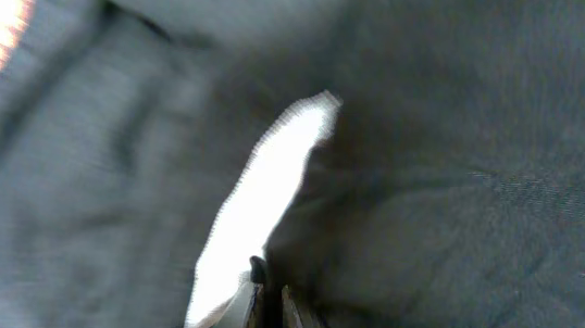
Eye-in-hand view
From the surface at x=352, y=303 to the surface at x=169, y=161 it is 90 millimeters.
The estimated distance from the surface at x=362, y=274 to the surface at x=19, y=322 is 147 millimeters.
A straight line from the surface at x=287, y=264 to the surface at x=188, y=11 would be 104 millimeters long.
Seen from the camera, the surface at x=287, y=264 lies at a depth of 131 millimeters.
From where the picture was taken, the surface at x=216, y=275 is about 138 millimeters away.
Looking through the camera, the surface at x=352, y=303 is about 131 millimeters away.
